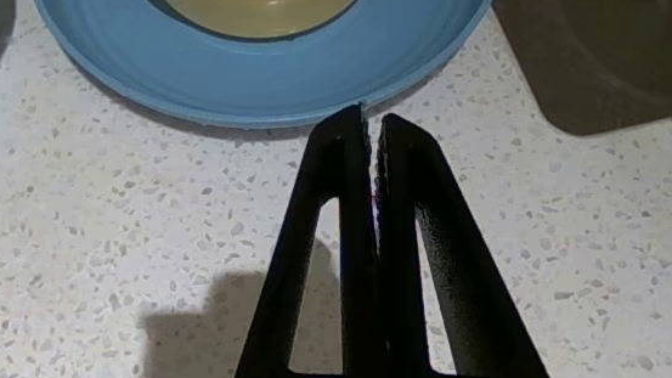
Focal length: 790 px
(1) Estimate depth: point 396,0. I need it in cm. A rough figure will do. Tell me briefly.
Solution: The distance between the lens and point 396,0 is 35 centimeters.
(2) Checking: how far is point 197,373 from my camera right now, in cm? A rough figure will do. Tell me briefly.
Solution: Point 197,373 appears at a camera distance of 28 centimeters.
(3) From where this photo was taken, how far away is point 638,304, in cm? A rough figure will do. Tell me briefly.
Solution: Along the camera's viewing axis, point 638,304 is 30 centimeters out.
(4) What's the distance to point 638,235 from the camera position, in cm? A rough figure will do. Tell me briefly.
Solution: Looking through the camera, point 638,235 is about 31 centimeters away.
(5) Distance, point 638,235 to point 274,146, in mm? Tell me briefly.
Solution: Measured in 3D, the distance from point 638,235 to point 274,146 is 147 millimeters.
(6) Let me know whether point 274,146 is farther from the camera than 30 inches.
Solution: no
